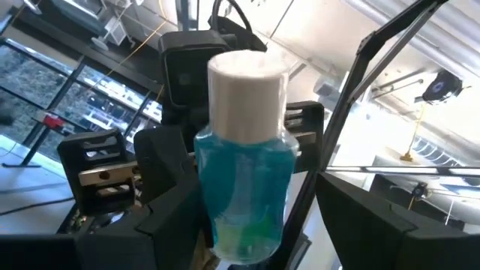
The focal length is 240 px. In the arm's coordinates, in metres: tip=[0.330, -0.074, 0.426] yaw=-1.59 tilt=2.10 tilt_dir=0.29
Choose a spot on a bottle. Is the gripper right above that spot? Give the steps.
Bottle: at (245, 145)
Going straight down, the gripper lands at: (227, 253)
Error right in the image ≈ -0.011 m (as if seen from straight overhead; perspective puts the point's pixel right of the landing spot)
Error up in the image ≈ -0.036 m (as if seen from straight overhead; perspective puts the point's pixel above the landing spot)
Image right, in the arm's axes = (cos(yaw), sin(yaw)) = (cos(-1.59), sin(-1.59)) = (-0.019, -1.000)
Image up, in the arm's axes = (-sin(yaw), cos(yaw)) = (1.000, -0.019)
Move = error right × image right + error up × image up = -0.011 × (-0.019, -1.000) + (-0.036) × (1.000, -0.019) = (-0.036, 0.012) m
Goal = tip + move = (0.330, -0.074) + (-0.036, 0.012) = (0.294, -0.062) m
Length of the move = √((-0.036)² + 0.012²) = 0.038 m
Lined up (within 0.02 m)? 0.038 ≥ 0.02, so no
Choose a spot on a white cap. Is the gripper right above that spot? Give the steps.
White cap: at (247, 72)
Going straight down, the gripper lands at: (227, 253)
Error right in the image ≈ -0.019 m (as if seen from straight overhead; perspective puts the point's pixel right of the landing spot)
Error up in the image ≈ -0.048 m (as if seen from straight overhead; perspective puts the point's pixel above the landing spot)
Image right, in the arm's axes = (cos(yaw), sin(yaw)) = (cos(-1.59), sin(-1.59)) = (-0.019, -1.000)
Image up, in the arm's axes = (-sin(yaw), cos(yaw)) = (1.000, -0.019)
Move = error right × image right + error up × image up = -0.019 × (-0.019, -1.000) + (-0.048) × (1.000, -0.019) = (-0.048, 0.020) m
Goal = tip + move = (0.330, -0.074) + (-0.048, 0.020) = (0.282, -0.054) m
Length of the move = √((-0.048)² + 0.020²) = 0.052 m
Lined up (within 0.02 m)? 0.052 ≥ 0.02, so no
